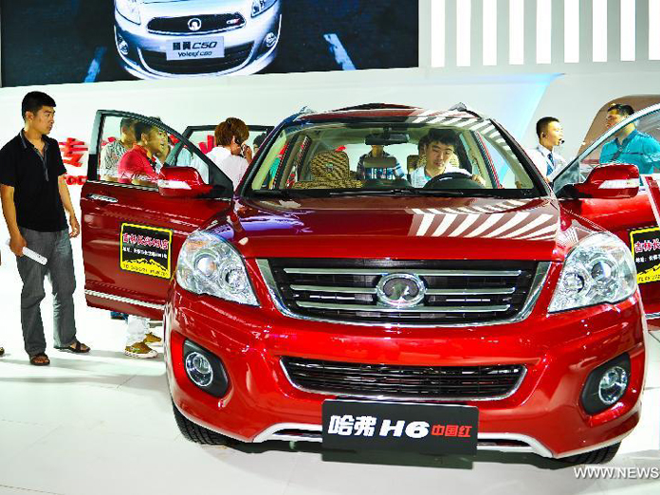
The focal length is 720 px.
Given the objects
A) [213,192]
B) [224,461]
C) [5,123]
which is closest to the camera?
[224,461]

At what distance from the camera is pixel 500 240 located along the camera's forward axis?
211 cm

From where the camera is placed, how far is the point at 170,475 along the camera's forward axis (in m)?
2.46

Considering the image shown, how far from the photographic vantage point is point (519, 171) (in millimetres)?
2991

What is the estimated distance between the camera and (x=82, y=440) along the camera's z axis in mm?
2804

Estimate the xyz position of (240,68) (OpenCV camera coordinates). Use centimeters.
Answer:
(-95, -190, 764)

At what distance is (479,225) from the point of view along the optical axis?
2240mm

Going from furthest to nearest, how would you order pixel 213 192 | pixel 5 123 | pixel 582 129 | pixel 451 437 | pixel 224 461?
pixel 5 123 > pixel 582 129 > pixel 213 192 > pixel 224 461 > pixel 451 437

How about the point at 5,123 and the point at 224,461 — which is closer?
the point at 224,461

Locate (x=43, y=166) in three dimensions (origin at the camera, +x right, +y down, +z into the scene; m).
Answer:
(-1.54, -0.43, 3.83)

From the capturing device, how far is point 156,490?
91.9 inches

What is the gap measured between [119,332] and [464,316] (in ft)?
11.2

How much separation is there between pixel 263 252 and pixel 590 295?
0.95m

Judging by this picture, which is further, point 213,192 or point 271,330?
point 213,192

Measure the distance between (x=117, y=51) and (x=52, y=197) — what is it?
469 cm

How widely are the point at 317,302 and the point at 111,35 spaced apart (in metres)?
6.95

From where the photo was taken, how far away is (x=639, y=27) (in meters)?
6.67

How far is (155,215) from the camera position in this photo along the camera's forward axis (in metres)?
3.44

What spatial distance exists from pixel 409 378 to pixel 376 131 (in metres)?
1.49

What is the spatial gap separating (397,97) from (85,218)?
4291 millimetres

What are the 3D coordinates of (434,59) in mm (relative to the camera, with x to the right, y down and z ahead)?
(1021, -1837, 7094)

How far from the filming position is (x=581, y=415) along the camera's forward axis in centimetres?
201

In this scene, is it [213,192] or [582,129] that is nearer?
[213,192]
